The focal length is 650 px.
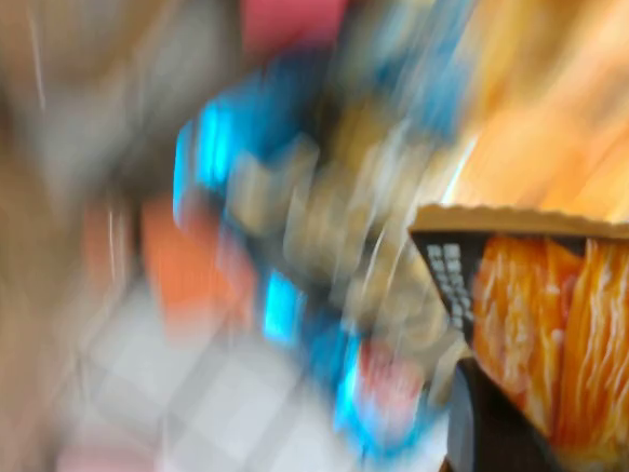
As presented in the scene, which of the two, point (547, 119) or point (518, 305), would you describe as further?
point (547, 119)

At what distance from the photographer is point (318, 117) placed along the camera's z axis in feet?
0.795

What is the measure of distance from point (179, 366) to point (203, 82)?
0.124m

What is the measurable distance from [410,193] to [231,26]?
0.103m

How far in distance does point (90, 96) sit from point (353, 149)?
0.375 ft

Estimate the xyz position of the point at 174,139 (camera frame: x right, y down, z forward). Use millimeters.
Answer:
(-59, -41, 278)

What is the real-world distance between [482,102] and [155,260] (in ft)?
0.451

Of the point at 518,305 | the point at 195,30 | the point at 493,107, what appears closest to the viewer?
the point at 518,305

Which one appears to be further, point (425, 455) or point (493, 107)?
point (425, 455)

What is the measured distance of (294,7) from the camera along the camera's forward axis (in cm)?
24.2

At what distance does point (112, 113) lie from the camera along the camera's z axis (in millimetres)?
275

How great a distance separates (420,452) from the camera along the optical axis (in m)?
0.296

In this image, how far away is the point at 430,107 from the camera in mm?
241

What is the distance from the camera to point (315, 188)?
9.73 inches

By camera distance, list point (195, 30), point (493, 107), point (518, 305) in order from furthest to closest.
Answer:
point (195, 30), point (493, 107), point (518, 305)

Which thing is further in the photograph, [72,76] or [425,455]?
[425,455]

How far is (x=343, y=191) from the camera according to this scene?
247 mm

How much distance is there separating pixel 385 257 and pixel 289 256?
0.124 feet

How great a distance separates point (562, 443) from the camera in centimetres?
8.6

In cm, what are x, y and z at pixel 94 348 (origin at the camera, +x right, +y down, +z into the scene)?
(-9.6, 4.9, 28.4)

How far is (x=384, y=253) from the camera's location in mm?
255

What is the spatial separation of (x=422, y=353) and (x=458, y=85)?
4.45 inches

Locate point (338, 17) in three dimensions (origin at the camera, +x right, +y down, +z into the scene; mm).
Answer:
(9, -79, 240)
